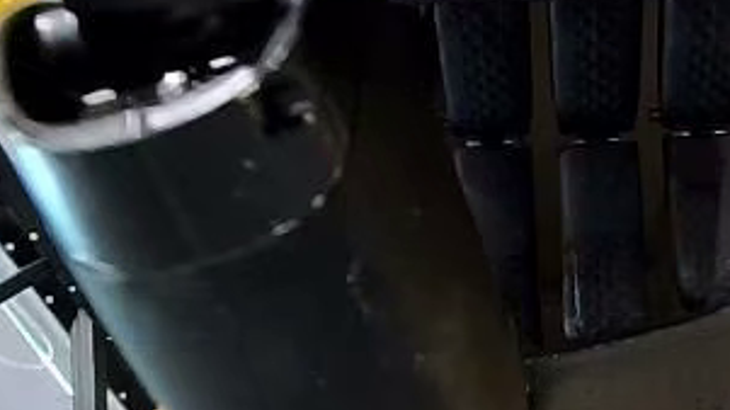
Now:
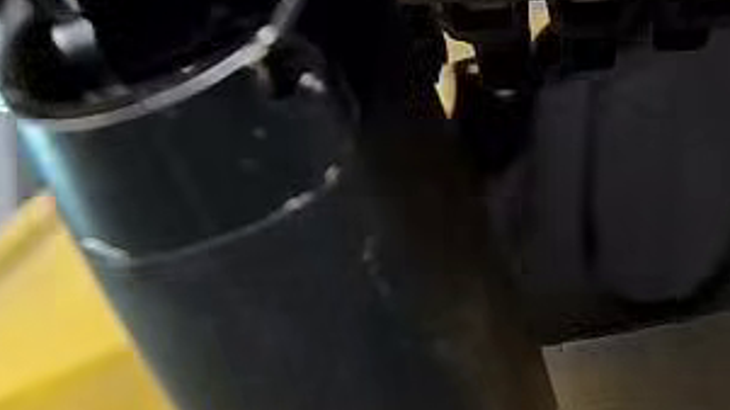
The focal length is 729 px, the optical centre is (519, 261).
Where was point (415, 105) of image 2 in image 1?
on the gripper
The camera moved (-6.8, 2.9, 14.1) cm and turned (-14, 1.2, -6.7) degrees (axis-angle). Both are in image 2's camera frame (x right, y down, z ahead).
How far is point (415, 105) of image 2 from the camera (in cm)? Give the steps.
In image 1: it moves with the camera, so can't triangulate
Depth by eye ≈ 6.8 cm
